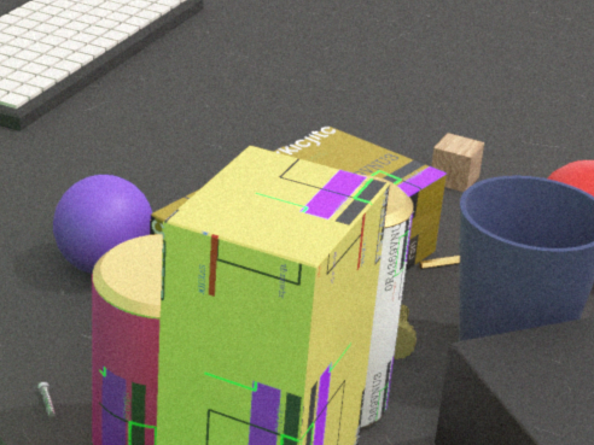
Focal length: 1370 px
- what is distance between pixel [126, 192] and pixel [459, 334]
(in cm)
- ~22 cm.
- From the camera, how far is the cup seen at [524, 273] (cm)?
- ~74 cm.
- Is the ball seen at [99, 218] more than 100 cm from where the picture was taken? Answer yes or no.
- No.
- Find out if the keyboard seen at [42, 50] is farther than 200 cm from the camera
Answer yes or no.
- No.
- Estimate the camera's range to pixel [216, 245]. (in cm)
- ~53 cm.
- Estimate depth: pixel [226, 234]. (in cm)
- ~53 cm.
- Find the depth of pixel [87, 264]. (in cm)
- ~84 cm.
- I'd like the distance from the camera to pixel [220, 398]. (in cm)
- ~57 cm.
